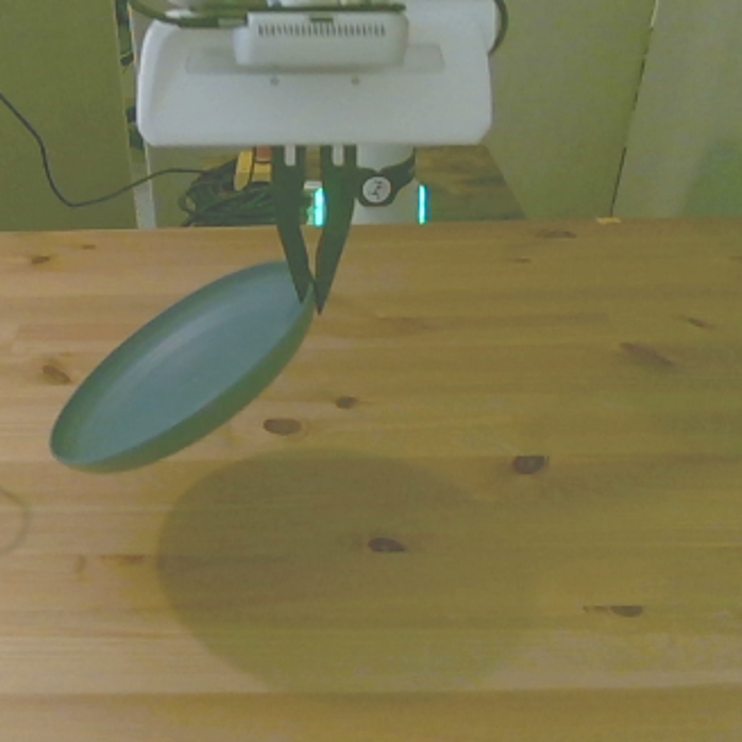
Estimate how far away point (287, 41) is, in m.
0.483
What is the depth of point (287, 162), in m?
0.505
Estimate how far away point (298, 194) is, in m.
0.509
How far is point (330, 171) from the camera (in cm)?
50.6
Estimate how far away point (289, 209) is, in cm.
51.1
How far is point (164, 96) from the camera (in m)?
0.491
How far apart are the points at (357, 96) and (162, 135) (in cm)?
11.1
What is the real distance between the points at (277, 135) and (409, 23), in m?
0.093
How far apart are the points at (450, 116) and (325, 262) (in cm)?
10.8
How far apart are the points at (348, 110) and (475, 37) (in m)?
0.078
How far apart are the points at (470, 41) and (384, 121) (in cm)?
6.2
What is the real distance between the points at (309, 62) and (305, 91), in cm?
1.6
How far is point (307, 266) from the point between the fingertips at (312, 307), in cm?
3.0
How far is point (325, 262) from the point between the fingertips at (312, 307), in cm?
3.3
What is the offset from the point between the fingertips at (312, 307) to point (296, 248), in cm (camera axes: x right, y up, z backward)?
-1.1, 3.5, 1.9
